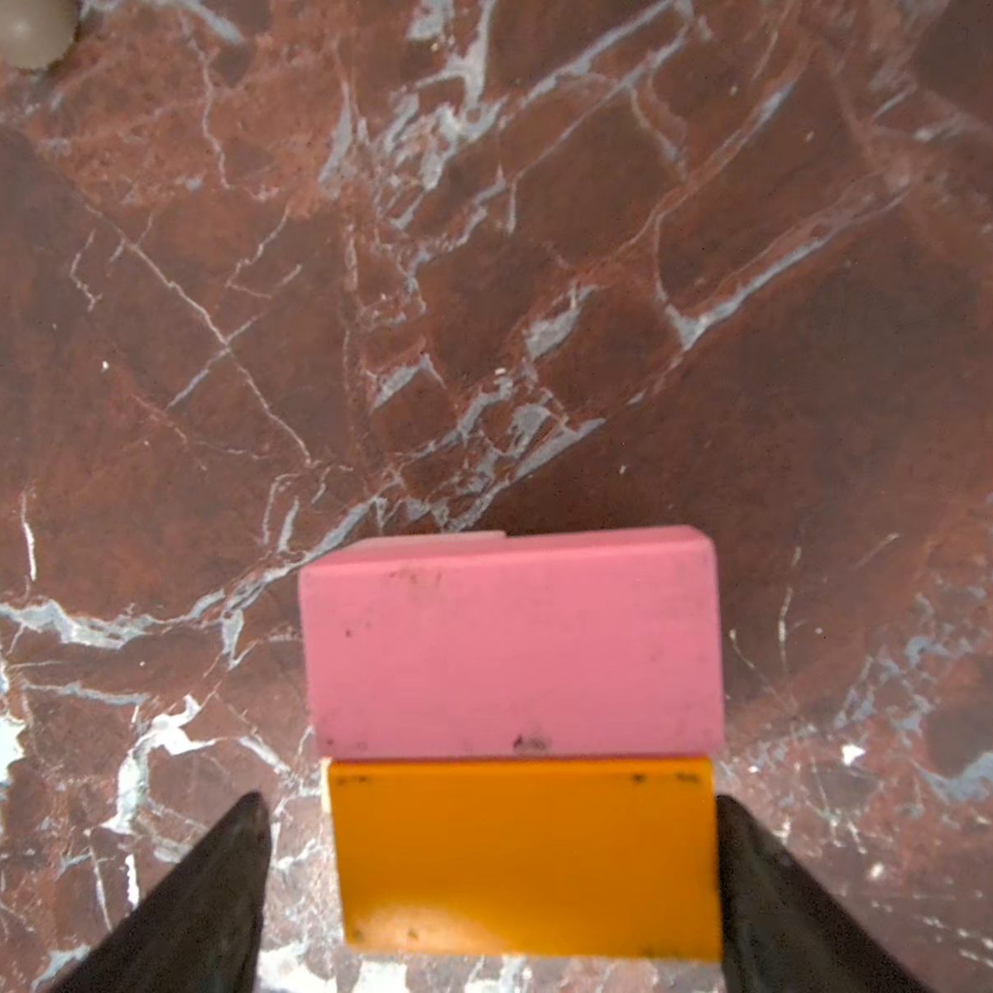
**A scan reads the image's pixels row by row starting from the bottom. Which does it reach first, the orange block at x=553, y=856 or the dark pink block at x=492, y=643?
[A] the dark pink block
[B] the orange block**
B

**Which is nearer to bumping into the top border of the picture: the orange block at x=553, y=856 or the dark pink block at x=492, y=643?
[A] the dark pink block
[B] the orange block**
A

